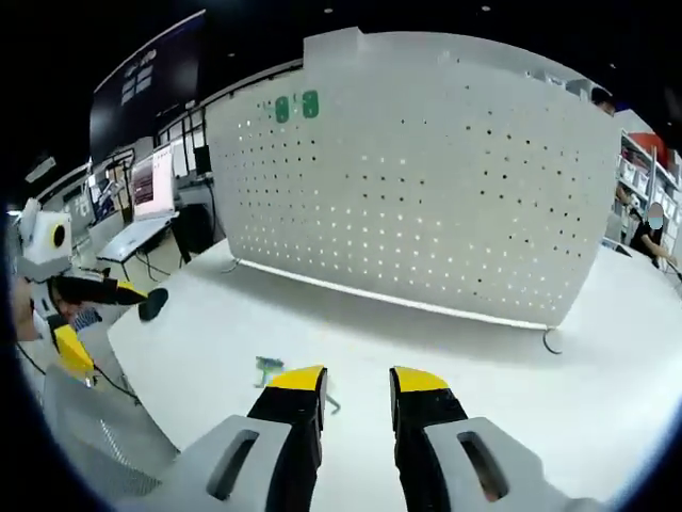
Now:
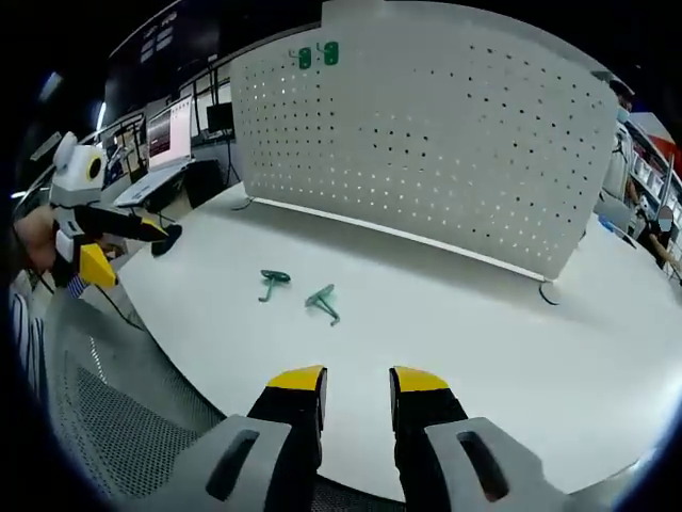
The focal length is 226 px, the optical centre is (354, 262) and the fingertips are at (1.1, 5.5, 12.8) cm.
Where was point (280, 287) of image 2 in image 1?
[274, 371]
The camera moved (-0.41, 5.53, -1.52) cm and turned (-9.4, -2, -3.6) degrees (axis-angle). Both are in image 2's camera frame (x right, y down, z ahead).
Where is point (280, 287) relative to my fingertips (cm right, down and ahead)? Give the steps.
Match in image 1: (274, 371)
Lens distortion: too large to triangulate
Depth ≈ 29.9 cm
Right of the camera ≈ -10.2 cm
Down from the camera ≈ 3.6 cm
From the fingertips = (right, down, depth) - fingertips = (-10.2, 3.6, 29.9) - (1.1, 5.5, 12.8) = (-11.3, -1.9, 17.1) cm
If I closed now, would that point be between the fingertips? no
